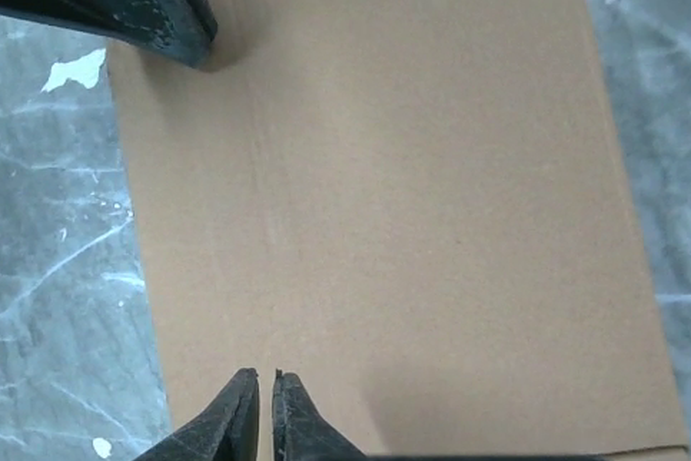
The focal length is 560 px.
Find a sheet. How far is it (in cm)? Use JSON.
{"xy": [421, 216], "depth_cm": 17.9}
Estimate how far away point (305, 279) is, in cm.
19.3
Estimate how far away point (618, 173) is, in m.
0.159
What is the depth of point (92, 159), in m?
0.260
